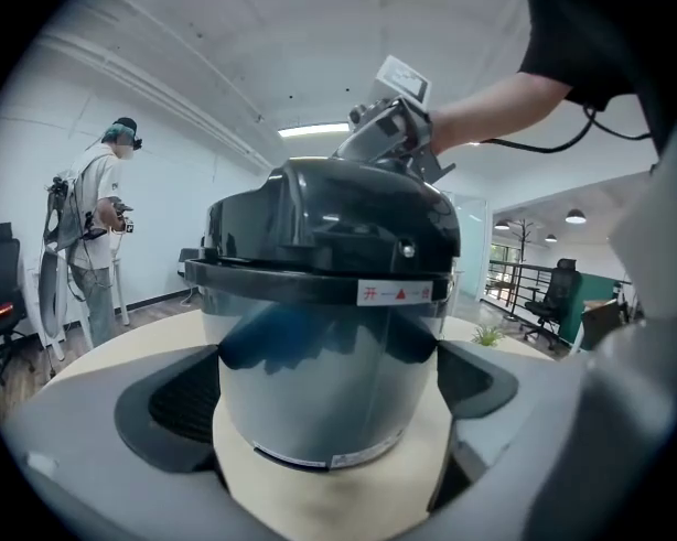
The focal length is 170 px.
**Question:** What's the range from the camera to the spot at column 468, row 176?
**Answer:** Approximately 3.02 metres

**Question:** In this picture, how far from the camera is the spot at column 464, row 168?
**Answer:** Approximately 2.99 metres

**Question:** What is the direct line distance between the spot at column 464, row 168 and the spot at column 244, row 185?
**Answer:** Approximately 5.24 metres

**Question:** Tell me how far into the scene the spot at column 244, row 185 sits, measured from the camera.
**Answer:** Approximately 3.38 metres

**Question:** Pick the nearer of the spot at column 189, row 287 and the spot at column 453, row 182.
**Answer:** The spot at column 189, row 287

